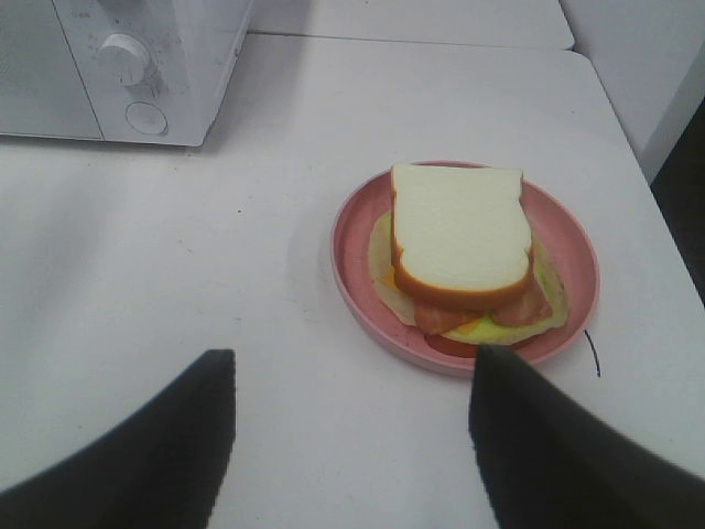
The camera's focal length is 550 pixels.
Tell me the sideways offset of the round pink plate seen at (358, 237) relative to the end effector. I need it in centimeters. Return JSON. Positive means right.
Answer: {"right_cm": 1.1}
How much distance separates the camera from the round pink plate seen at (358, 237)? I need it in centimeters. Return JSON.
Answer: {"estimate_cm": 44.8}
